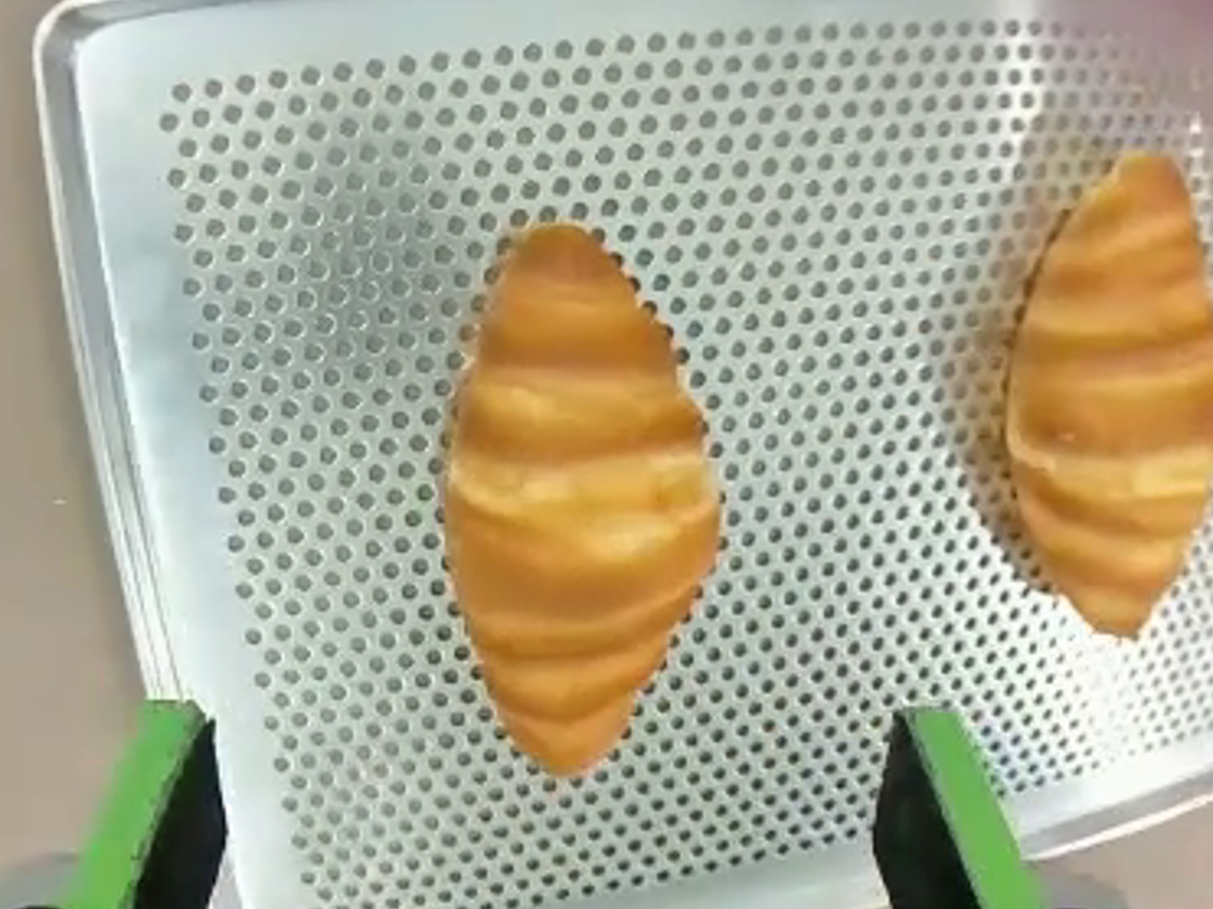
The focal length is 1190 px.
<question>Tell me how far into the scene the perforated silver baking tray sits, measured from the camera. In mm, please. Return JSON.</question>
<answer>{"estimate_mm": 291}</answer>
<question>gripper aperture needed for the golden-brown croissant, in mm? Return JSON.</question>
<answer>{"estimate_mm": 68}</answer>
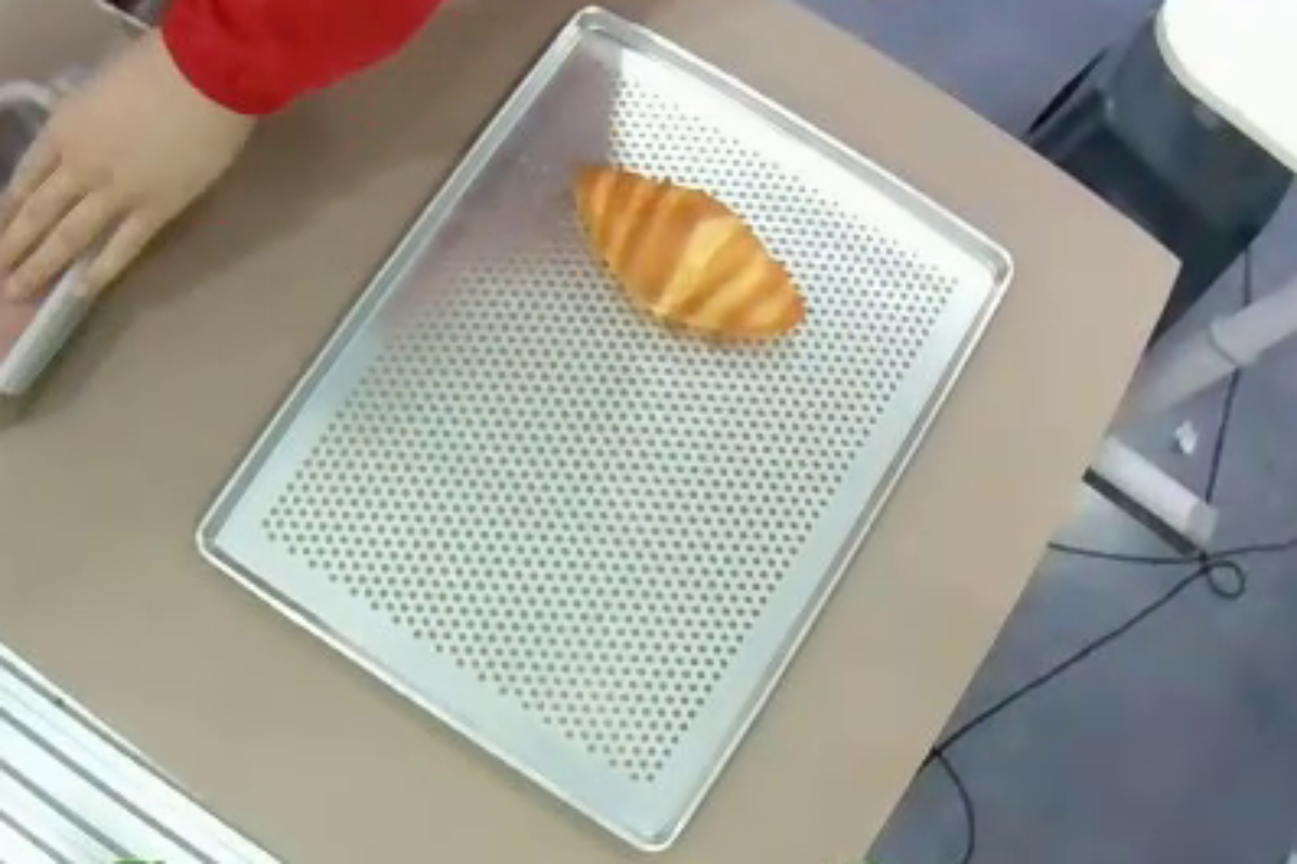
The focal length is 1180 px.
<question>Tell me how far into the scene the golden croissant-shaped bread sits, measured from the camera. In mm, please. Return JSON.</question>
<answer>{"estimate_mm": 612}</answer>
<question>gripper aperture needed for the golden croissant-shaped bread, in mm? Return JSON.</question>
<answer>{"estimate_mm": 72}</answer>
